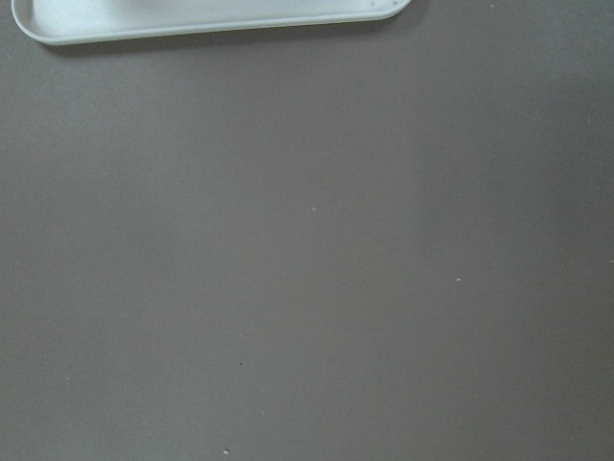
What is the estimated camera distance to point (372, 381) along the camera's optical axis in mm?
312

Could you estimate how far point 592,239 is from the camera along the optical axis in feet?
1.041

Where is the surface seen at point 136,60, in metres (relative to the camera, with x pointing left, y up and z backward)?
(0.130, 0.131, -0.341)

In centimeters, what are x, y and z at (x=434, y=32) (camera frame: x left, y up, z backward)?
(-9.5, 15.1, -33.6)

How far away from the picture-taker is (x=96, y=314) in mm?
323

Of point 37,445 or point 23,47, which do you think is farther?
point 23,47

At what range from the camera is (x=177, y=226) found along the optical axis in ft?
1.074

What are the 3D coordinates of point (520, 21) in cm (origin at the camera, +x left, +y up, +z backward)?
(-16.0, 15.9, -33.5)

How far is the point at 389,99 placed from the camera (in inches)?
13.07

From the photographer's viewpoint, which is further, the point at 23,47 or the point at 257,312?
the point at 23,47

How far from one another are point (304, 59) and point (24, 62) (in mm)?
217

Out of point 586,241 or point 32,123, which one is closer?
point 586,241

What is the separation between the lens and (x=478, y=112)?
329mm

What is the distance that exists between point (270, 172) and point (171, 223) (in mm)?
82

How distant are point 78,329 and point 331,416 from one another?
19.2cm

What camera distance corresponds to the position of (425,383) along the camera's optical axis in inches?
12.24

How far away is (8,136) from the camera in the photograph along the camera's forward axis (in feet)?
1.109

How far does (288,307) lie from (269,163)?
0.106 meters

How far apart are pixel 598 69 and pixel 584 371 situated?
21.9 cm

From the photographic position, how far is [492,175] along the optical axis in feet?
1.062

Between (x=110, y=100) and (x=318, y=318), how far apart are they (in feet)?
0.742
